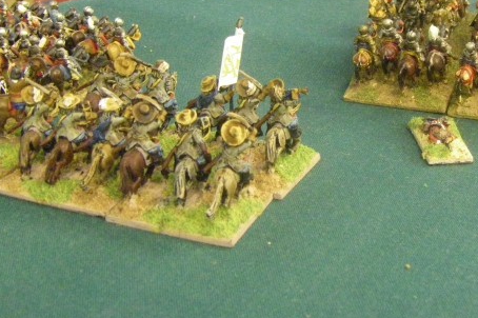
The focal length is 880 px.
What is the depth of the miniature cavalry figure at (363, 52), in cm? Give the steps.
Edges: (360, 26), (367, 79)
Real size ≈ 2.1 cm
Size in pixels = √((367 - 360)² + (79 - 26)²) = 53 px
Distance = focal length · real size / size in pixels = 880 · 2.1 / 53 = 34.9 cm
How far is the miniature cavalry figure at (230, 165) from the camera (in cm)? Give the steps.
Edges: (236, 114), (212, 218)
Real size ≈ 3.1 cm
Size in pixels = √((236 - 212)² + (218 - 114)²) = 107 px
Distance = focal length · real size / size in pixels = 880 · 3.1 / 107 = 25.5 cm
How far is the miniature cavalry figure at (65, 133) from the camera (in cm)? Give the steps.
Edges: (76, 94), (53, 185)
Real size ≈ 2.9 cm
Size in pixels = √((76 - 53)² + (185 - 94)²) = 94 px
Distance = focal length · real size / size in pixels = 880 · 2.9 / 94 = 27.1 cm
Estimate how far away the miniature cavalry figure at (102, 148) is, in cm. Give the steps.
Edges: (112, 95), (92, 187)
Real size ≈ 2.9 cm
Size in pixels = √((112 - 92)² + (187 - 95)²) = 94 px
Distance = focal length · real size / size in pixels = 880 · 2.9 / 94 = 27.1 cm
